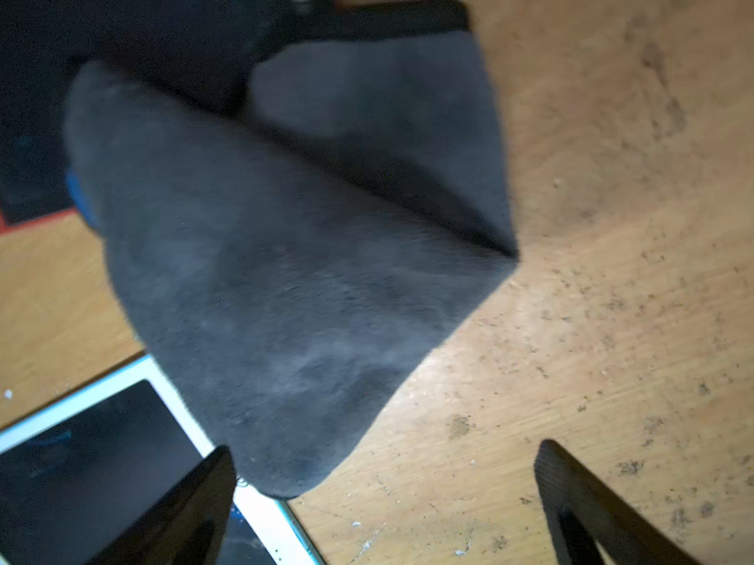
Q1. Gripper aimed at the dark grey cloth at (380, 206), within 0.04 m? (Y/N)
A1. N

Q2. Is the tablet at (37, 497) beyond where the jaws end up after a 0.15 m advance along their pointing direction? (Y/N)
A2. N

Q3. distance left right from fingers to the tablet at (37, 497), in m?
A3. left 0.246 m

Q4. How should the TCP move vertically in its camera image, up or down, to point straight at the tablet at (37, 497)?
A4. down

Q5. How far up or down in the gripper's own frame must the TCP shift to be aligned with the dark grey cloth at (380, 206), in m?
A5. up 0.055 m

